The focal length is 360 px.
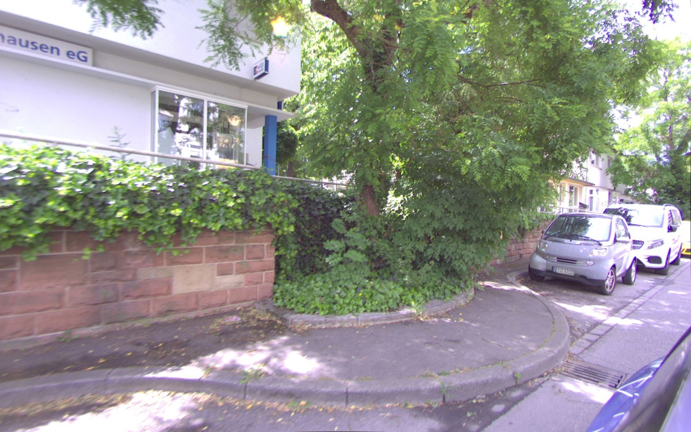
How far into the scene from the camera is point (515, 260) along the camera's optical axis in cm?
937

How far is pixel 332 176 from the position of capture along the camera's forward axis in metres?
4.60

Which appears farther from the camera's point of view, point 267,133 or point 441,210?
point 267,133

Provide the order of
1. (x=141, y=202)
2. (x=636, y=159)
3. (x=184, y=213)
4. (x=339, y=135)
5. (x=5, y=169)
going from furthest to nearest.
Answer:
(x=636, y=159) → (x=339, y=135) → (x=184, y=213) → (x=141, y=202) → (x=5, y=169)

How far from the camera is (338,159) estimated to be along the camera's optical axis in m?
4.61

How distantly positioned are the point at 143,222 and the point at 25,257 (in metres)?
0.92

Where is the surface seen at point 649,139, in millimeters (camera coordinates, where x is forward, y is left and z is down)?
(23980, -20723, -4703)

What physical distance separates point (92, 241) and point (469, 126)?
418 centimetres

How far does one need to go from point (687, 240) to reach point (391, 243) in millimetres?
12415

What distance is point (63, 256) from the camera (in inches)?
132

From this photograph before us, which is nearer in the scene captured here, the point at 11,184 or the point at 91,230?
the point at 11,184

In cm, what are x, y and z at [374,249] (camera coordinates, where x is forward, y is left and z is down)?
(523, -49, 53)

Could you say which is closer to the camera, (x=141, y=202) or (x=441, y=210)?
(x=141, y=202)

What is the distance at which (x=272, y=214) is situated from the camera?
449 centimetres

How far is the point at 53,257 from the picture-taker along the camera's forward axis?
10.8 ft

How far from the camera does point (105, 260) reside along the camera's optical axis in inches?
140

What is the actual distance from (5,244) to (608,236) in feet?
34.0

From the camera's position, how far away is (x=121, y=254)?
3.62m

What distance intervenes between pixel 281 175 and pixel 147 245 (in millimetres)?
2751

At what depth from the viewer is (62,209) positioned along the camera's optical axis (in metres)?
3.19

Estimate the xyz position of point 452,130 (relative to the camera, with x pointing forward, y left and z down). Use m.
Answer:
(5.55, -1.73, -1.21)

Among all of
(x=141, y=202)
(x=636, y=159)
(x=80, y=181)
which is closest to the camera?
(x=80, y=181)

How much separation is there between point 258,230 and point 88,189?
1.80m
